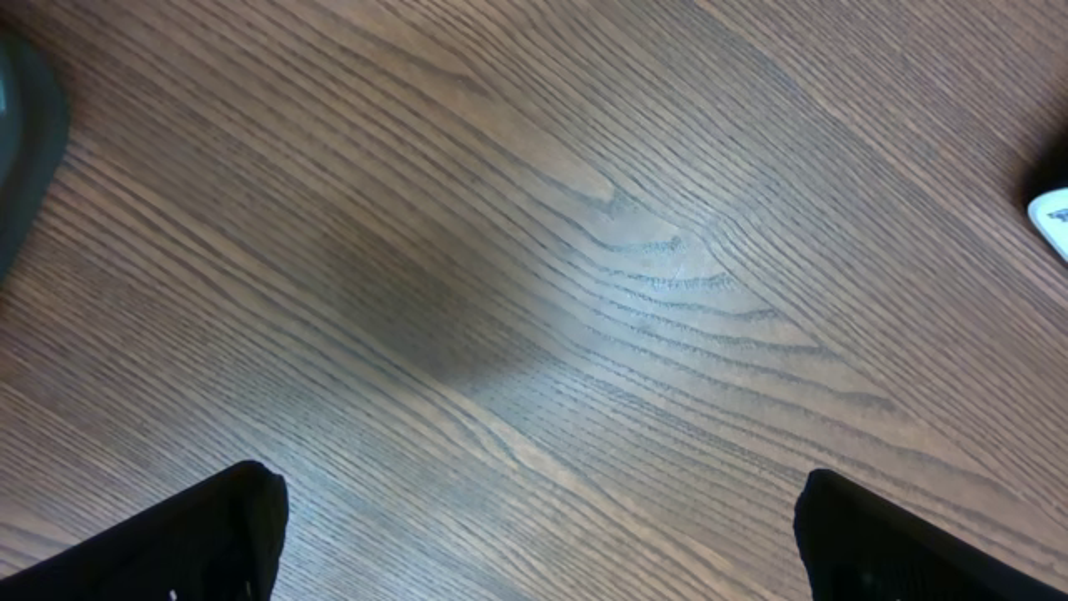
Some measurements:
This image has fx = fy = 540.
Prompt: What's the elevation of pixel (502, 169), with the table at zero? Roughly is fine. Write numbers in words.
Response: Zero millimetres.

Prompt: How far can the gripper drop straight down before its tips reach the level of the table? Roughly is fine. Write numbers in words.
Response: One hundred sixty-seven millimetres.

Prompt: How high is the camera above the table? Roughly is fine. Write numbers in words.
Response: Two hundred fifty-six millimetres.

